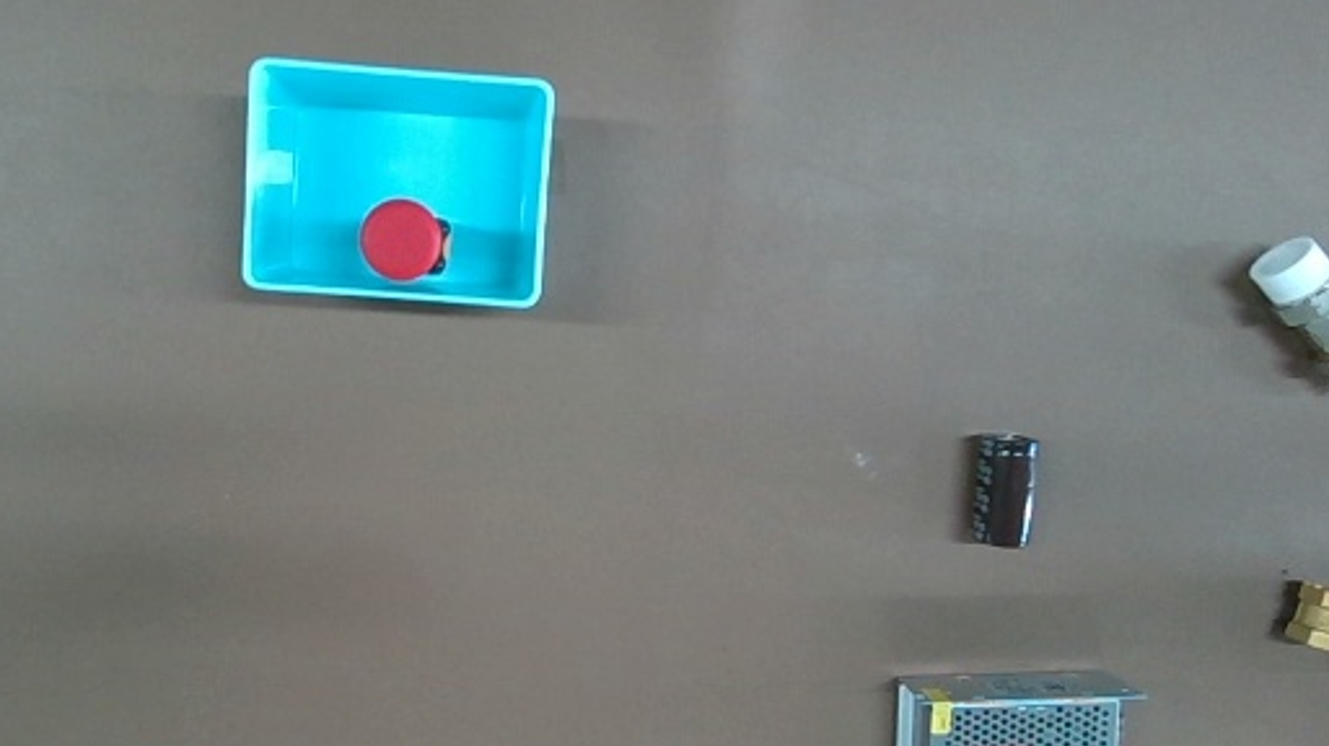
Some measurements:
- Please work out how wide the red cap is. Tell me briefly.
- For the red cap, the width is 38 millimeters.
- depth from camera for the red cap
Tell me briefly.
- The estimated depth of the red cap from the camera is 476 millimeters.
